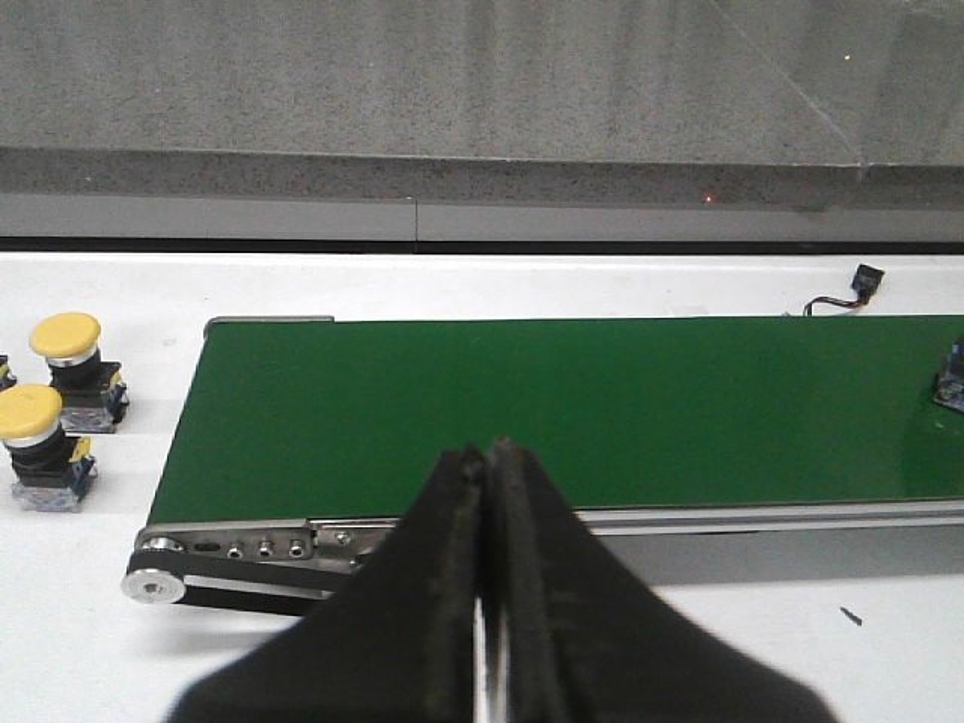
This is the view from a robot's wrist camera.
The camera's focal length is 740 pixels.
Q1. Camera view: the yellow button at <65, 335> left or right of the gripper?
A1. left

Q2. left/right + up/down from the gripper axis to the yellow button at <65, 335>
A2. left by 24.0cm, down by 8.4cm

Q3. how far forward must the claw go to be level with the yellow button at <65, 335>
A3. 31.7cm

